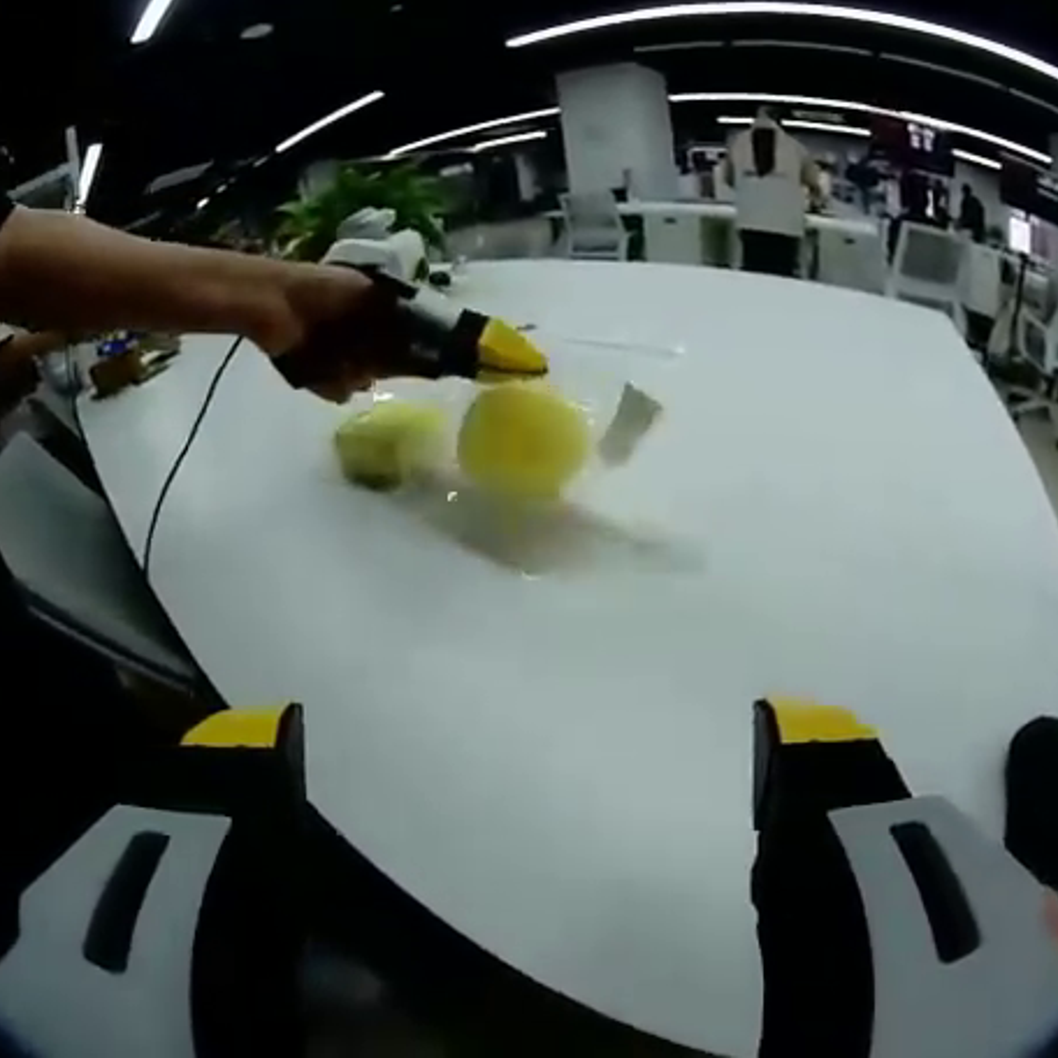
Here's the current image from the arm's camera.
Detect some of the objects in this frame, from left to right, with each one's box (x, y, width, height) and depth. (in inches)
- green potted plant: [276, 165, 169, 95]; 32.0 in
- yellow round fruit: [334, 401, 111, 89]; 15.4 in
- yellow round fruit: [457, 383, 132, 116]; 12.5 in
- white office chair: [559, 190, 70, 70]; 123.2 in

